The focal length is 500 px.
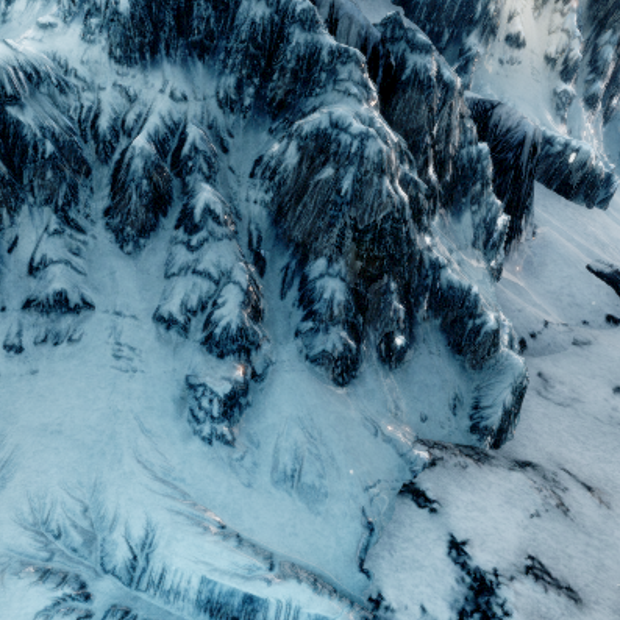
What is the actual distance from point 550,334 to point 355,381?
17.4 ft

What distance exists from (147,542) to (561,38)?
66.0 feet

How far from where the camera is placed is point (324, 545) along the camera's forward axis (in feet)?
14.1

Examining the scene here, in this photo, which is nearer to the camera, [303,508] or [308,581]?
[308,581]

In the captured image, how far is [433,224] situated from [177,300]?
5.04 m

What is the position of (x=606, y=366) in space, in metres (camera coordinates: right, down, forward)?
(5.16, 1.03, 9.12)

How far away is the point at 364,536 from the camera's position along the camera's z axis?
4.47 meters

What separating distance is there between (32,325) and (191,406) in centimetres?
165

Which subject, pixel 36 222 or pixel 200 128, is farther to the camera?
pixel 200 128

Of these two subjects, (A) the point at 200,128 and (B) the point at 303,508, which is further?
(A) the point at 200,128

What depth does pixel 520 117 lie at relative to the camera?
34.7ft

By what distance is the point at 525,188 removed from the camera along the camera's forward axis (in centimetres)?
1102

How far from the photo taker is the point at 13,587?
286 centimetres

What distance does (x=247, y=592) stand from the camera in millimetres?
3455

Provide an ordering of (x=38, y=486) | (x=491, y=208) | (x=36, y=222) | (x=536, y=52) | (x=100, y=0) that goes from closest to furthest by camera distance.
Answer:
1. (x=38, y=486)
2. (x=36, y=222)
3. (x=100, y=0)
4. (x=491, y=208)
5. (x=536, y=52)

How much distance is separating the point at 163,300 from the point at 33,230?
1.40 metres

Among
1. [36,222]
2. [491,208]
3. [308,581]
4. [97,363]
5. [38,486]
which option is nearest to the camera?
[38,486]

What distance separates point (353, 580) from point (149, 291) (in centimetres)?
333

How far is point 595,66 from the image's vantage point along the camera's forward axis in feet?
61.2

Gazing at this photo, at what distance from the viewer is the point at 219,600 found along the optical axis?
134 inches

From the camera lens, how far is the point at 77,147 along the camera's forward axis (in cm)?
510

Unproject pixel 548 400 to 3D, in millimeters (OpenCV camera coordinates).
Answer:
(3591, 1407, 7788)

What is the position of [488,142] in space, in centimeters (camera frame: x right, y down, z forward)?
(351, -329, 1055)
